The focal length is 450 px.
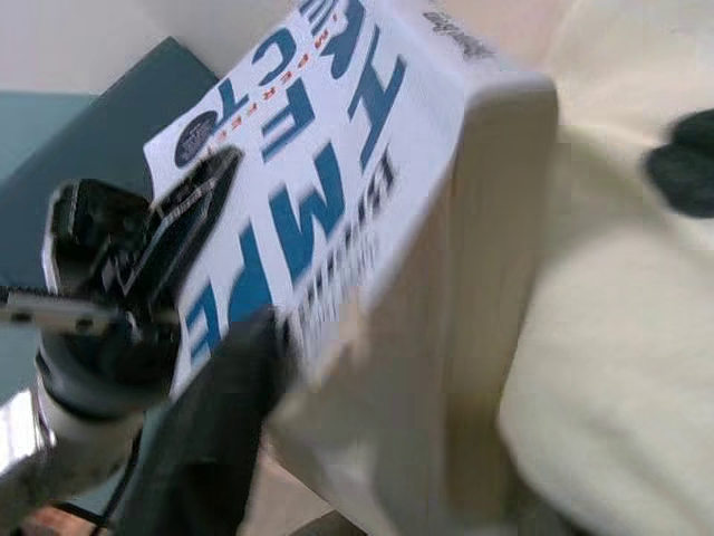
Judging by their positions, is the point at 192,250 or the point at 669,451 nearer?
the point at 669,451

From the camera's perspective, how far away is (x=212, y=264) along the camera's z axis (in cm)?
15.8

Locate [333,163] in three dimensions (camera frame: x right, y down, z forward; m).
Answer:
(-0.007, -0.028, 0.128)

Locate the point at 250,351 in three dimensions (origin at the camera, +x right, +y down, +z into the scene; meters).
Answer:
(-0.020, 0.016, 0.084)

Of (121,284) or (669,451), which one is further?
(121,284)

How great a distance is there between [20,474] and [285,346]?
0.744 feet

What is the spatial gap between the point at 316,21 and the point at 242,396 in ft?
0.52

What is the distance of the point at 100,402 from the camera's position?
0.688 feet

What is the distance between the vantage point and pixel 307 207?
0.13 metres

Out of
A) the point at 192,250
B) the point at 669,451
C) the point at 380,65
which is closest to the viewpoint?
the point at 669,451

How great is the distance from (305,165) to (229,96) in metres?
0.09

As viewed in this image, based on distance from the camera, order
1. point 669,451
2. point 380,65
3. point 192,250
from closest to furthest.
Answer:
1. point 669,451
2. point 380,65
3. point 192,250

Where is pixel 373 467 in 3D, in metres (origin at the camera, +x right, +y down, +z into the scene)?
(0.003, 0.046, 0.102)

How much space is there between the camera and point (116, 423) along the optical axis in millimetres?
225

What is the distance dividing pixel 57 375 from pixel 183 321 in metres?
0.09

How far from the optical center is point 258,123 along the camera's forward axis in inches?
6.92

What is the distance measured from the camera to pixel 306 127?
0.15 m

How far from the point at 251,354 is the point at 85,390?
165mm

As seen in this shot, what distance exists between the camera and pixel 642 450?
0.08 meters

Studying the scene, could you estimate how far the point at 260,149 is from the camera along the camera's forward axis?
0.17 metres

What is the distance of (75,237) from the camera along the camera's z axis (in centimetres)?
20.9

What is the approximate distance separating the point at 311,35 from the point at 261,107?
0.04 metres

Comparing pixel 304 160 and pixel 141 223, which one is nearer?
pixel 304 160
